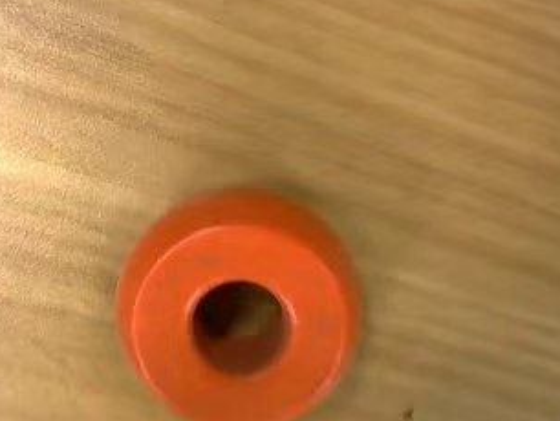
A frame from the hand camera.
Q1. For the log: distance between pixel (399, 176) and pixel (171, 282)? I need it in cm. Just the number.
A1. 4.9

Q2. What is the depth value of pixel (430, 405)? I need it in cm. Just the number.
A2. 14.8

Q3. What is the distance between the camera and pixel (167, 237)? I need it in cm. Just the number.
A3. 12.1

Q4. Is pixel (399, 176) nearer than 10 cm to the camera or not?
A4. no

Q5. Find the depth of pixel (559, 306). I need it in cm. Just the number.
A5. 14.5

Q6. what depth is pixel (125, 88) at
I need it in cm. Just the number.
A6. 13.1

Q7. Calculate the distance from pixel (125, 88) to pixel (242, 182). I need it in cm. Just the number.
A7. 2.8

